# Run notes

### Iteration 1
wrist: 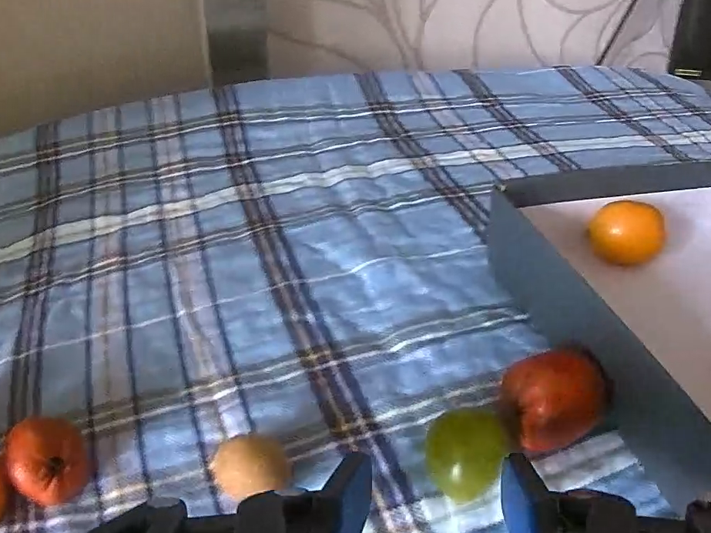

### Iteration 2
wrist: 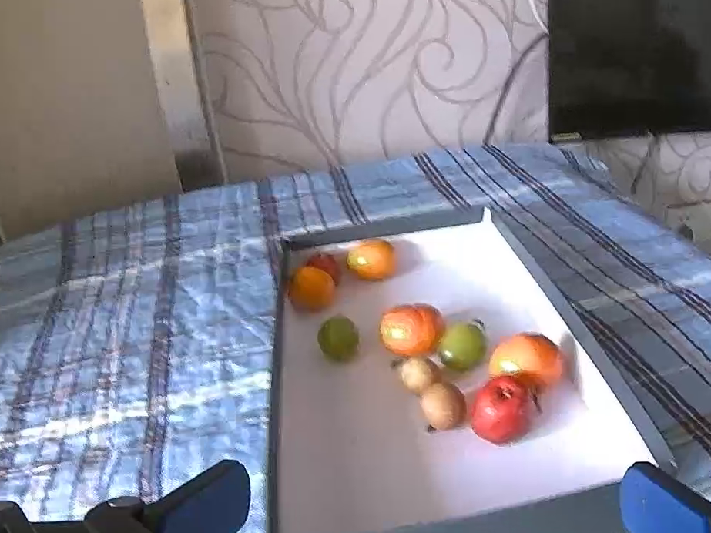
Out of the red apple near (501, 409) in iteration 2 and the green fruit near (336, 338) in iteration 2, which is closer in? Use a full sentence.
Of the red apple near (501, 409) in iteration 2 and the green fruit near (336, 338) in iteration 2, the one in front from the camera's view is the red apple.
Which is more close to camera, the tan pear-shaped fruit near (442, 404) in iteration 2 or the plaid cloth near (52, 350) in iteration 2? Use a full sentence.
From the camera's viewpoint, the closer of the tan pear-shaped fruit near (442, 404) in iteration 2 and the plaid cloth near (52, 350) in iteration 2 is the tan pear-shaped fruit.
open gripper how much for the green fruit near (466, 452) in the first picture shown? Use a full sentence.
The real-world width of the green fruit near (466, 452) in the first picture shown is close to 29 mm.
